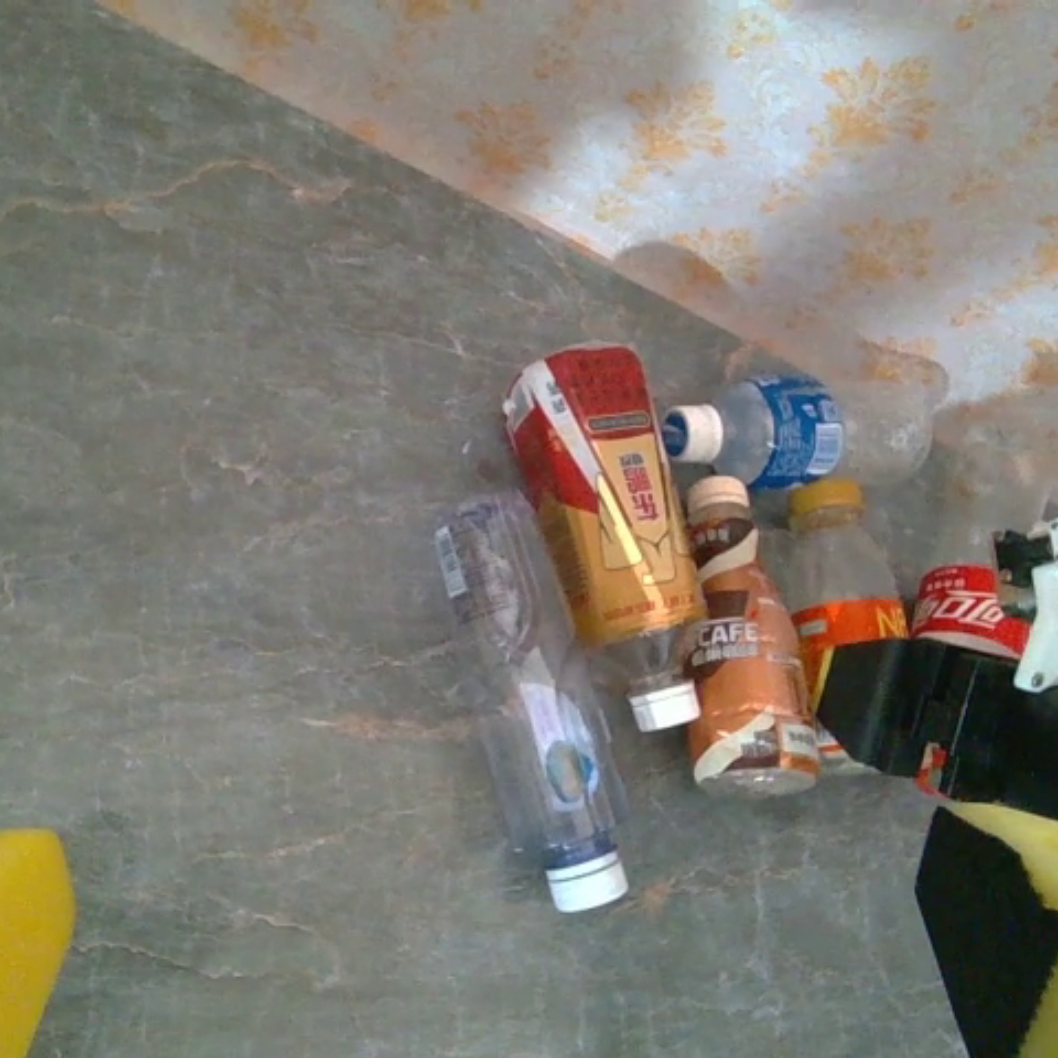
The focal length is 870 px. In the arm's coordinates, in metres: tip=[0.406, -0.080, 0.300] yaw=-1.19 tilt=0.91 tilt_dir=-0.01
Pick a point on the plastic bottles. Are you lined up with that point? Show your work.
Plastic bottles: pixel (602, 519)
Going straight down, the gripper lands at: (181, 861)
Offset right in the image ~ 0.160 m
Offset up in the image ~ 0.145 m
Image right, in the arm's axes = (cos(yaw), sin(yaw)) = (cos(-1.19), sin(-1.19)) = (0.372, -0.928)
Image up, in the arm's axes = (-sin(yaw), cos(yaw)) = (0.928, 0.372)
Move = offset right * image right + offset up * image up = 0.160 * (0.372, -0.928) + 0.145 * (0.928, 0.372) = (0.194, -0.095) m
Target = tip + move = (0.406, -0.080) + (0.194, -0.095) = (0.600, -0.175) m
Distance to move = sqrt(0.194**2 + (-0.095)**2) = 0.216 m
Lined up (within 0.02 m)? 0.216 >= 0.02, so no
